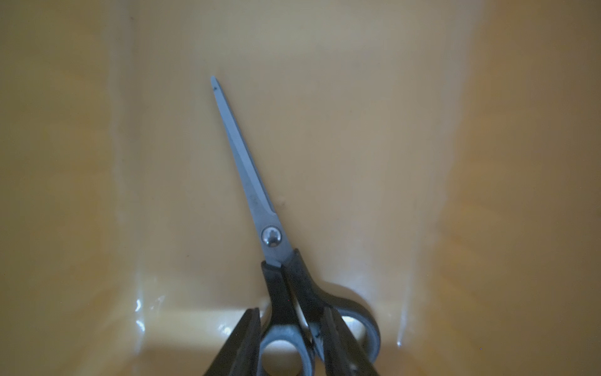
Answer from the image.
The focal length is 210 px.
How far forward along the approach axis does the yellow storage box at (x=357, y=129) sit relative to the gripper's fingertips, in centimeters? approx. 3 cm
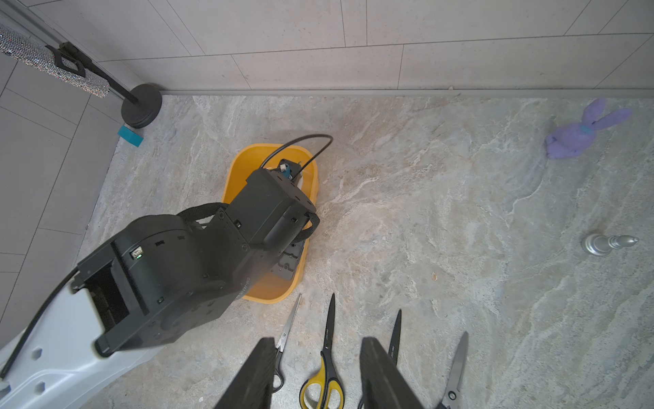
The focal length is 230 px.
How far forward along the approach axis does the purple plush bunny at (x=584, y=130) sit relative to the gripper's fingertips, in centimeters? approx. 26 cm
